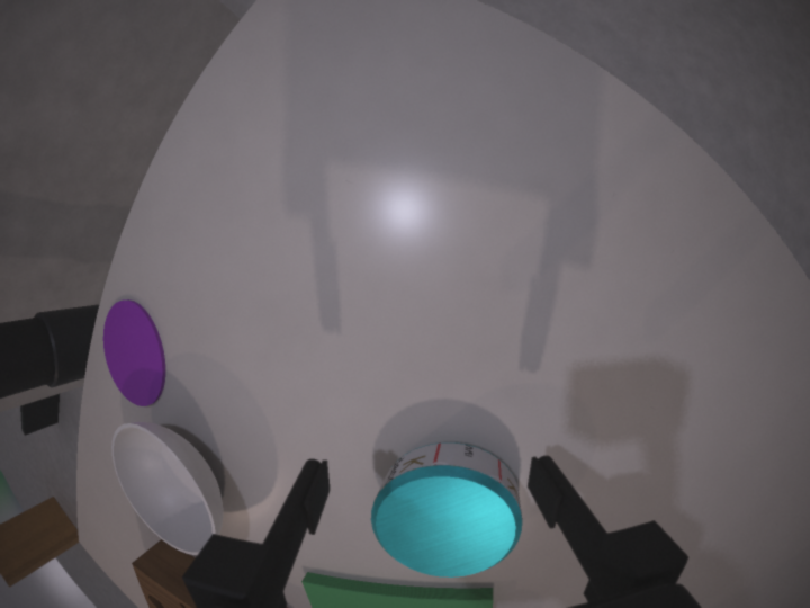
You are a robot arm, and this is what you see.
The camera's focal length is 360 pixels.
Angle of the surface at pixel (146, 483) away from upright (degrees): 35
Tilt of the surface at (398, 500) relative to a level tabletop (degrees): 0
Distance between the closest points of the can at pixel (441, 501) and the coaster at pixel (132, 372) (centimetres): 18.8
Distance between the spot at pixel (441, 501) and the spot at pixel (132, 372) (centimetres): 26.8
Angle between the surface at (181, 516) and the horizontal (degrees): 49
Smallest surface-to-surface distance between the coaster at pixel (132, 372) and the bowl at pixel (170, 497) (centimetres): 2.1
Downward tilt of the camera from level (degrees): 77
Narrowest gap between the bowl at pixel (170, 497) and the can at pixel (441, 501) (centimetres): 11.5
